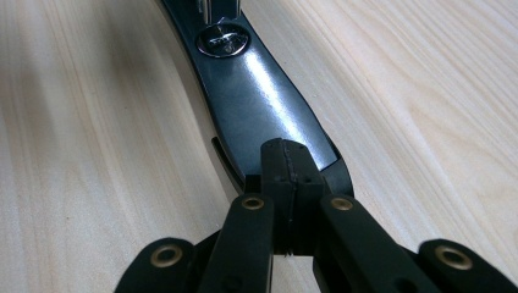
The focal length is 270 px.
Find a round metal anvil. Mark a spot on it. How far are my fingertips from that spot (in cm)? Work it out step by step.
Where the fingertips would meet: pixel (279, 161), depth: about 11.2 cm
Round metal anvil: pixel (224, 40), depth: about 13.8 cm
Forward = object depth - fingertip depth = 13.8 - 11.2 = 2.6 cm
Right of the fingertips: about -2.7 cm
Down from the fingertips: about -6.1 cm
Total distance = sqrt(forward^2 + right^2 + down^2) = sqrt(2.6^2 + (-2.7)^2 + (-6.1)^2) = 7.2 cm
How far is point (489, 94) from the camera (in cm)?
16.4
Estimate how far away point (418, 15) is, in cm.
18.6
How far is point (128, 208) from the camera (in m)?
0.118
